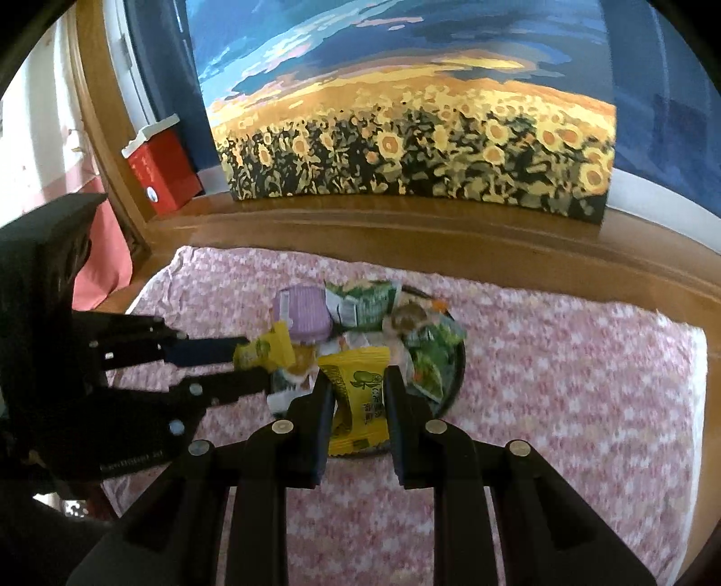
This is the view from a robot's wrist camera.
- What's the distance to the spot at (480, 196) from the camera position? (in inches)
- Roughly 9.3 in from the viewpoint.
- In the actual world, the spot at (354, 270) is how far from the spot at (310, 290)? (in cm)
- Around 7.4 cm, point to point.
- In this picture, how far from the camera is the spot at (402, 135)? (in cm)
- Roughly 23.1 cm.
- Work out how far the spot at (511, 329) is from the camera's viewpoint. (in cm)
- 21.9 cm.
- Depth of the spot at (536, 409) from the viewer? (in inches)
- Estimated at 6.9 in.
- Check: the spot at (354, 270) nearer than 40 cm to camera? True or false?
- True
